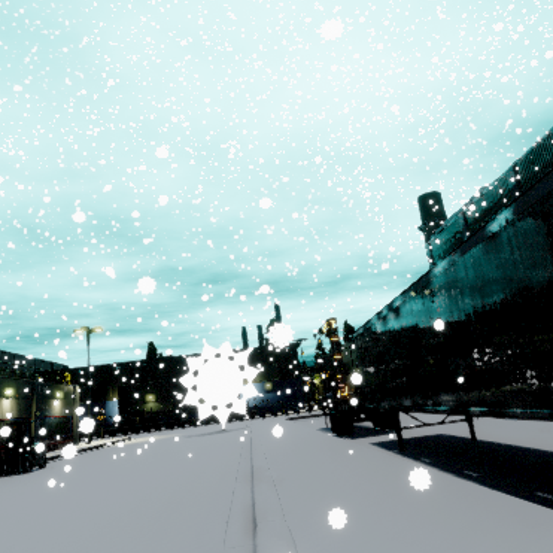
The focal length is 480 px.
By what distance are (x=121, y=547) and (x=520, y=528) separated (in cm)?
496

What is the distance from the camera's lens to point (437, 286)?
30.6 ft

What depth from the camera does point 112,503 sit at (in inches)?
399

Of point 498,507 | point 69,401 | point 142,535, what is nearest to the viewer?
point 498,507

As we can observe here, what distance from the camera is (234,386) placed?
1.03 metres

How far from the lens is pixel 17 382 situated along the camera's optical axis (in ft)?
103

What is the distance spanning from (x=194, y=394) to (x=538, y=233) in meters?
5.98

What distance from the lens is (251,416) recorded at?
6572 cm

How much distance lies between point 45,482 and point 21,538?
31.8 ft

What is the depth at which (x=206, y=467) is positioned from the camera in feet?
47.9

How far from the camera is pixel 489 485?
8.21 metres

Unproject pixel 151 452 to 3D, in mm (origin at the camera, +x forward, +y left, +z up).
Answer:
(24404, 6330, -8990)

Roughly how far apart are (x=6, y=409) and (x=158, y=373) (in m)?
47.9

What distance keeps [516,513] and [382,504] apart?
162 cm

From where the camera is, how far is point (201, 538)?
628 centimetres

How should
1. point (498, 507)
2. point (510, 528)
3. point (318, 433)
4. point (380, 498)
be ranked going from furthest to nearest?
point (318, 433) > point (380, 498) > point (498, 507) > point (510, 528)

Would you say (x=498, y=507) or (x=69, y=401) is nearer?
(x=498, y=507)

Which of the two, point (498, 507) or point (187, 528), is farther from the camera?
point (187, 528)

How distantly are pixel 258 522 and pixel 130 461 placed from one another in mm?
16895

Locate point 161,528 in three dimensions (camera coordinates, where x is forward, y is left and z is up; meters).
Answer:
(7.21, 1.71, -3.79)

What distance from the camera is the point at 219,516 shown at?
7.50 m

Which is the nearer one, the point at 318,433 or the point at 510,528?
the point at 510,528

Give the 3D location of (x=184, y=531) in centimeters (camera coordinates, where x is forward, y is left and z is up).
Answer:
(684, 131, -364)
